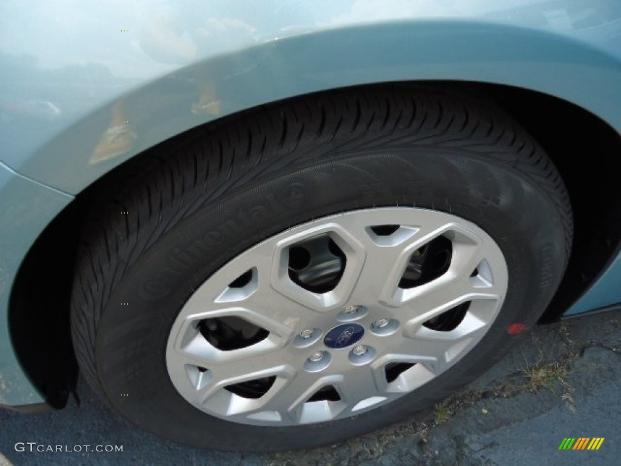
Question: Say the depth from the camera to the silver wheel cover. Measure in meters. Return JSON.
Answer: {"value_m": 1.172}

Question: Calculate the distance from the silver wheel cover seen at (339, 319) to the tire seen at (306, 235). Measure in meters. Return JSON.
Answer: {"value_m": 0.153}

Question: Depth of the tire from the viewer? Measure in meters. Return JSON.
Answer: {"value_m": 1.065}

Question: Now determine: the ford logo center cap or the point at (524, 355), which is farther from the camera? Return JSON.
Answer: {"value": "point at (524, 355)"}

